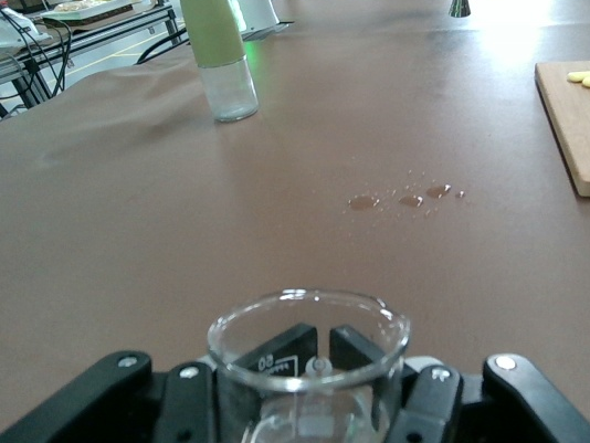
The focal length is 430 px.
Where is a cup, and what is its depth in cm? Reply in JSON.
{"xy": [307, 360], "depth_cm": 13.1}
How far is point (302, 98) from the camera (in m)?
0.675
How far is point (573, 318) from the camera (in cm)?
27.5
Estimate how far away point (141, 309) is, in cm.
32.6
